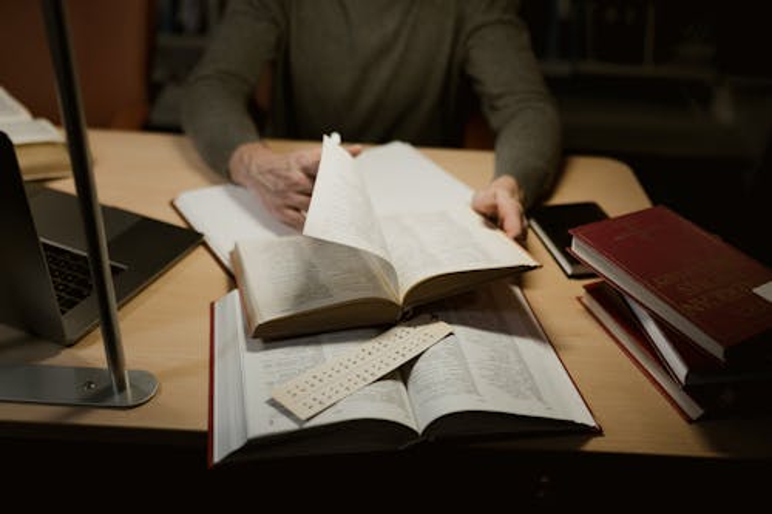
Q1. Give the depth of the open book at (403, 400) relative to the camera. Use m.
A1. 0.994

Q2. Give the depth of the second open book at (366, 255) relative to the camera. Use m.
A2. 1.126

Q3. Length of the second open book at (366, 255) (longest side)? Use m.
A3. 0.276

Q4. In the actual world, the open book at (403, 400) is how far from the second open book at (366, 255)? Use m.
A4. 0.193

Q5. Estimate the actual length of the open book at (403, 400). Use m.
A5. 0.335

